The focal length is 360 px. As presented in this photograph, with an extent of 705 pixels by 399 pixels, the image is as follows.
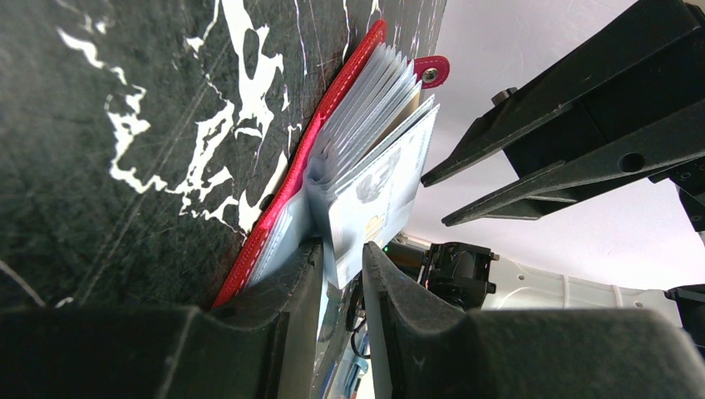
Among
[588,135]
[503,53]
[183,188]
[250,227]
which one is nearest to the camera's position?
[183,188]

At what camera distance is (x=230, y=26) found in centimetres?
6.5

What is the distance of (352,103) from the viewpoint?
0.127 meters

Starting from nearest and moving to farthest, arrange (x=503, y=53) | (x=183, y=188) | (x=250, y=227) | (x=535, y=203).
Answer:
1. (x=183, y=188)
2. (x=250, y=227)
3. (x=535, y=203)
4. (x=503, y=53)

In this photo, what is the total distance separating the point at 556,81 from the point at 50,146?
184 millimetres

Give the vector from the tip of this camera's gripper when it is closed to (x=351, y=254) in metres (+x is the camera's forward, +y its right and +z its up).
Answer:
(0.005, 0.005, -0.004)

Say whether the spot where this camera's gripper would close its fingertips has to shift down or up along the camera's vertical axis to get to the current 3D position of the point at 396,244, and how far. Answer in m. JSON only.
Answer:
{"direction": "down", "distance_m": 0.041}

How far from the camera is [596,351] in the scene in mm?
31

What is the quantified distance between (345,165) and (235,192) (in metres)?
0.043

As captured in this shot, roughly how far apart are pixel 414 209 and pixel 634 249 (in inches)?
16.72

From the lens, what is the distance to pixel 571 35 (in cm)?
48.6

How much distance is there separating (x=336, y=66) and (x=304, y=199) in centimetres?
4.9

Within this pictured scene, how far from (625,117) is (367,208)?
0.128 meters

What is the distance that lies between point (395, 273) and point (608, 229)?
0.738 m

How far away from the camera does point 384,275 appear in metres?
0.102

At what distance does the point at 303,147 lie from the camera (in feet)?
0.368

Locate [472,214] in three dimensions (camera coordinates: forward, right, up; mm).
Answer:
(183, 65, -6)

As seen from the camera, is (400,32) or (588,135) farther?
(400,32)

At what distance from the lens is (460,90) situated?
582 millimetres

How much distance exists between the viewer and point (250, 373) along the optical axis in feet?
0.176

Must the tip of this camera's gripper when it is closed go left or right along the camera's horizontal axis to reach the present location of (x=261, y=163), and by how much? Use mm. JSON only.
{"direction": "left", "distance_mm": 19}

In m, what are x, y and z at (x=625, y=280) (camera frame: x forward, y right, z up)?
(0.734, 0.579, -0.160)

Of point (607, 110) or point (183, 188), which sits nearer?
point (183, 188)

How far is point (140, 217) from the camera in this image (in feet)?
0.187

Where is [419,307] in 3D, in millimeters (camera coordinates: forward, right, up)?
(78, 16, -23)

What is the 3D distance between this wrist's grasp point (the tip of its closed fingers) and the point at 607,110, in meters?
0.139

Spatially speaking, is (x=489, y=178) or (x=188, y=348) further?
(x=489, y=178)
